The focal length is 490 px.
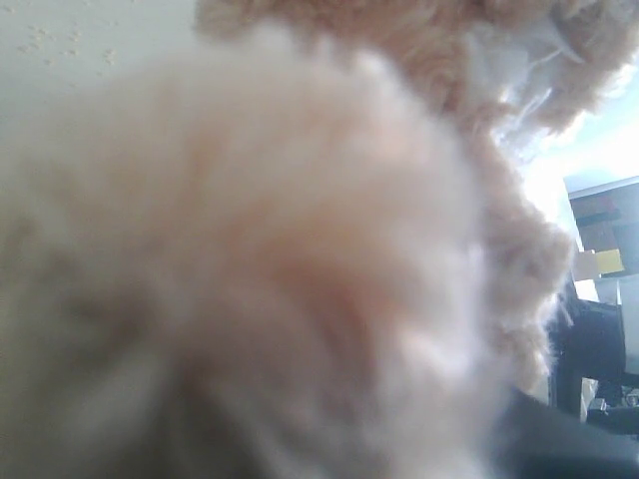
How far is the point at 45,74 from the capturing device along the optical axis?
21.8cm

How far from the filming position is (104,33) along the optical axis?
251 mm

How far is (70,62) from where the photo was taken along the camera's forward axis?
230 millimetres

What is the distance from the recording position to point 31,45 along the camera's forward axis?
217 millimetres

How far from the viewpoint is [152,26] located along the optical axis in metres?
0.280

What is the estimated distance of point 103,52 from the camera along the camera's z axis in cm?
24.7

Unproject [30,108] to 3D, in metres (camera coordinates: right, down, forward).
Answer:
(-0.120, -0.046, 0.208)

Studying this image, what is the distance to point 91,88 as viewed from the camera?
0.235m

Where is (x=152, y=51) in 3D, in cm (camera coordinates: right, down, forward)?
(-9.1, -9.2, 27.4)

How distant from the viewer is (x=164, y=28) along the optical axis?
0.287 m

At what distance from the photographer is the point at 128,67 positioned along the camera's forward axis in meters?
0.257
